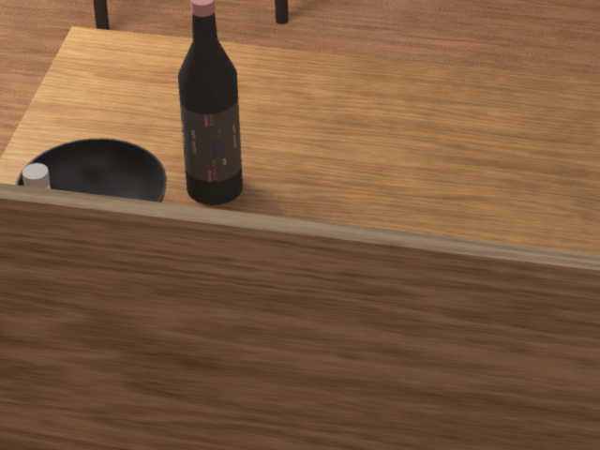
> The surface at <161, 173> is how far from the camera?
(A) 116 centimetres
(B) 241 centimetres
B
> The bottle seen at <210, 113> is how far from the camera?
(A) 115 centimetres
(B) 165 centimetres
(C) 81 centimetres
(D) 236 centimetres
D
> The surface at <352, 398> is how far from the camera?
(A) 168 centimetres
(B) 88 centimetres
A
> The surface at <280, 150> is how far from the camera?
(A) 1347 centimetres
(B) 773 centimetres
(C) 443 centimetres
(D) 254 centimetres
D
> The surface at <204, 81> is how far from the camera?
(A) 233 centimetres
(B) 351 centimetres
A
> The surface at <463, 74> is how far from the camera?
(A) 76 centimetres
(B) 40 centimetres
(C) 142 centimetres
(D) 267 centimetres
D
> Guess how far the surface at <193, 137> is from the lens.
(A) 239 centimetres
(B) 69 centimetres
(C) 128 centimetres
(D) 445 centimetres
A
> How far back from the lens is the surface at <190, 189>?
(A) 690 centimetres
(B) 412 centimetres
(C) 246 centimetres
C
